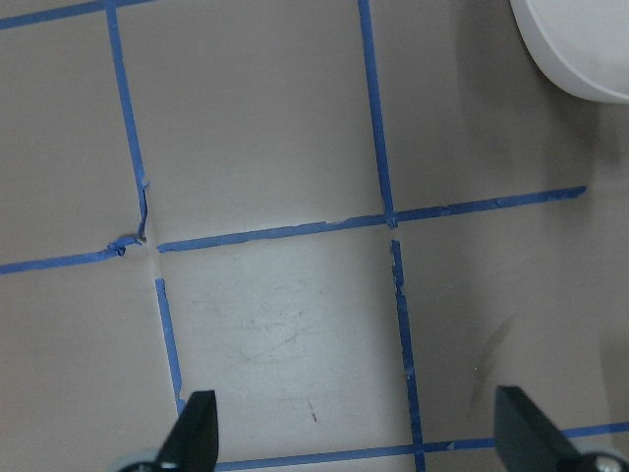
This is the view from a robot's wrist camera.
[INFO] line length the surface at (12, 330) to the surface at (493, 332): 0.497 metres
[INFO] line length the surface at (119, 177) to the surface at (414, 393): 0.367 metres
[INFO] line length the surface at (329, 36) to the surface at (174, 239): 0.248 metres
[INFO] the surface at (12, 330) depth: 0.480 metres
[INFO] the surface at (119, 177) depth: 0.455 metres
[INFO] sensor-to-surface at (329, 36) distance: 0.428 metres
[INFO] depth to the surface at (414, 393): 0.462 metres
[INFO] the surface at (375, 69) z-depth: 0.429 metres
